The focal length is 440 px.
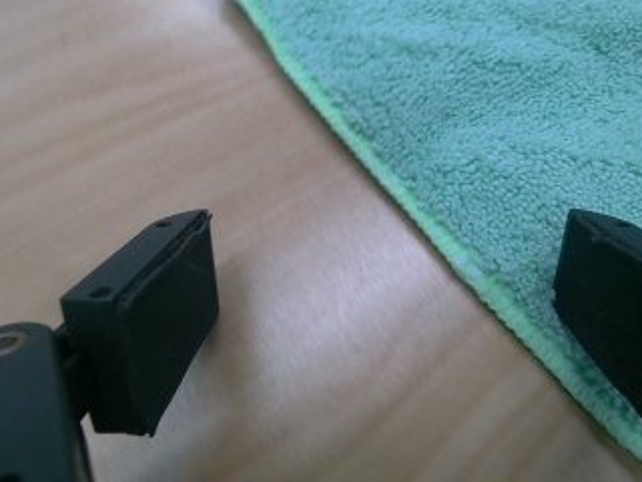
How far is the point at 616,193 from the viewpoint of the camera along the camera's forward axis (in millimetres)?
94

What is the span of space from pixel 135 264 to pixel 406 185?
0.059 meters

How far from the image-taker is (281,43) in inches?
5.10

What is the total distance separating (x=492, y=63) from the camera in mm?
112

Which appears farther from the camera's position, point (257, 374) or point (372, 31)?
point (372, 31)

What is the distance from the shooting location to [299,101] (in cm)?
12.4

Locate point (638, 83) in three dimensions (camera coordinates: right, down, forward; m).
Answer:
(0.087, -0.043, 0.110)

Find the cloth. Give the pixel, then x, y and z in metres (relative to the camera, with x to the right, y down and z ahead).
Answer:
(586, 121), at (0.067, -0.030, 0.104)

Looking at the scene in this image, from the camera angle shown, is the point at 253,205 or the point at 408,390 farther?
the point at 253,205

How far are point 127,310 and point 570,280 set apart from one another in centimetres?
7.8

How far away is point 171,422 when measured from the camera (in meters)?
0.097

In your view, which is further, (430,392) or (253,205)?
(253,205)

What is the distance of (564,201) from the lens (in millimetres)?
93

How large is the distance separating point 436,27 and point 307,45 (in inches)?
1.43

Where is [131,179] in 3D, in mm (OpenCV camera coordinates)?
(-51, -17, 122)

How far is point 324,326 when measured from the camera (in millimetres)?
102

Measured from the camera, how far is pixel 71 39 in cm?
14.5
